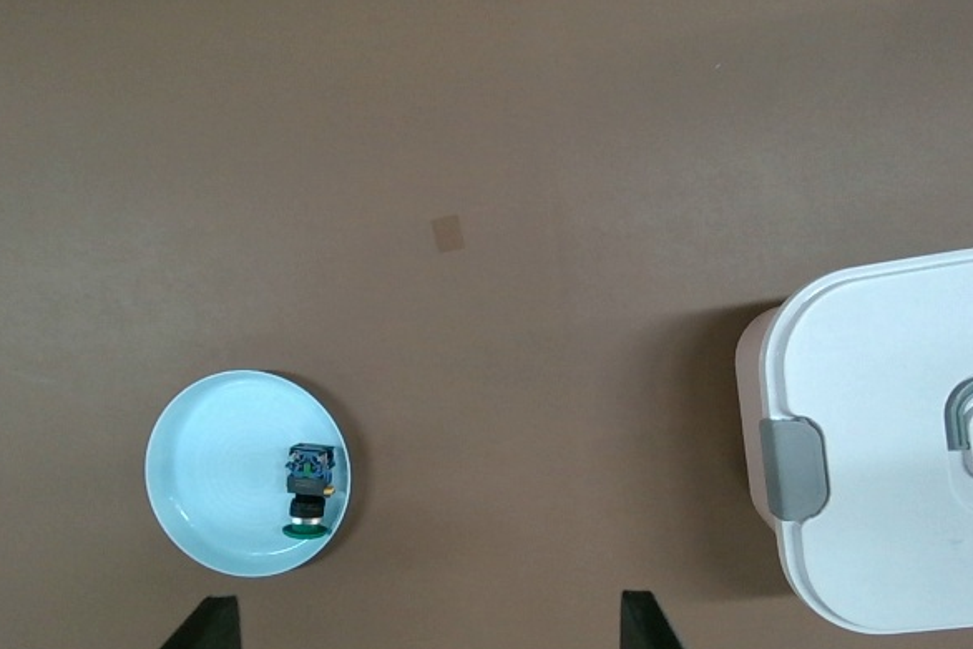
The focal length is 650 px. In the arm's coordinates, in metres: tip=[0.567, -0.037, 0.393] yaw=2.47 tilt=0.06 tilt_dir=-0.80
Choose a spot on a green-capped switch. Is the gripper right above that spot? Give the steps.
Green-capped switch: at (311, 485)
Going straight down, the gripper lands at: (493, 396)
Error right in the image: about -0.156 m
Error up in the image: about -0.070 m
Image right, in the arm's axes = (cos(yaw), sin(yaw)) = (cos(2.47), sin(2.47)) = (-0.783, 0.622)
Image up, in the arm's axes = (-sin(yaw), cos(yaw)) = (-0.622, -0.783)
Move = error right * image right + error up * image up = -0.156 * (-0.783, 0.622) + (-0.070) * (-0.622, -0.783) = (0.166, -0.042) m
Goal = tip + move = (0.567, -0.037) + (0.166, -0.042) = (0.733, -0.079) m
Length of the move = sqrt(0.166^2 + (-0.042)^2) = 0.171 m
Lined up (within 0.02 m)? 0.171 >= 0.02, so no
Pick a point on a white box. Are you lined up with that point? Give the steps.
White box: at (884, 437)
Going straight down, the gripper lands at: (493, 396)
Error right in the image: about 0.246 m
Error up in the image: about -0.009 m
Image right, in the arm's axes = (cos(yaw), sin(yaw)) = (cos(2.47), sin(2.47)) = (-0.783, 0.622)
Image up, in the arm's axes = (-sin(yaw), cos(yaw)) = (-0.622, -0.783)
Move = error right * image right + error up * image up = 0.246 * (-0.783, 0.622) + (-0.009) * (-0.622, -0.783) = (-0.187, 0.160) m
Goal = tip + move = (0.567, -0.037) + (-0.187, 0.160) = (0.380, 0.123) m
Length of the move = sqrt((-0.187)^2 + 0.160^2) = 0.246 m
Lined up (within 0.02 m)? 0.246 >= 0.02, so no
